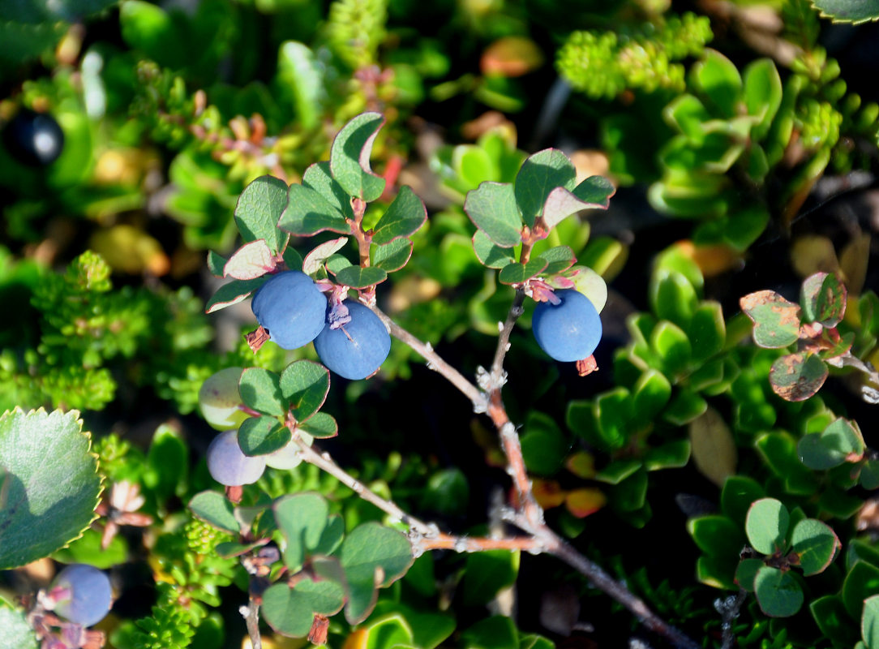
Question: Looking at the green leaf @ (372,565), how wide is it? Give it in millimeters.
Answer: 7 mm

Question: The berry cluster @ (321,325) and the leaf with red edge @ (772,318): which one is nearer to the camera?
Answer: the berry cluster

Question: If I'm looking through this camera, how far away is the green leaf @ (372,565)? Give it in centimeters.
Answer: 11.1 cm

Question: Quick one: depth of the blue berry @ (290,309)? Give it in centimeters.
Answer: 10.3 cm

